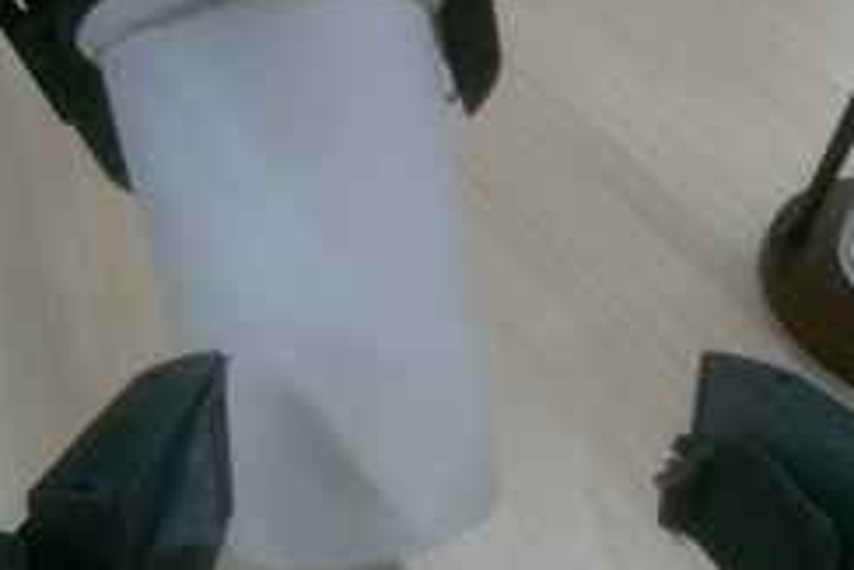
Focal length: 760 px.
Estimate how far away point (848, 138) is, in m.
0.219
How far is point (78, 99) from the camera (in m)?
0.124
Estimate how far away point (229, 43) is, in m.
0.097
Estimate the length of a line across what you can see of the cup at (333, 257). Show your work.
Physical size ≈ 4.9 cm
Endpoints: (162, 282), (467, 238)
Size in pixels = √((467 - 162)² + (282 - 238)²) = 308 px
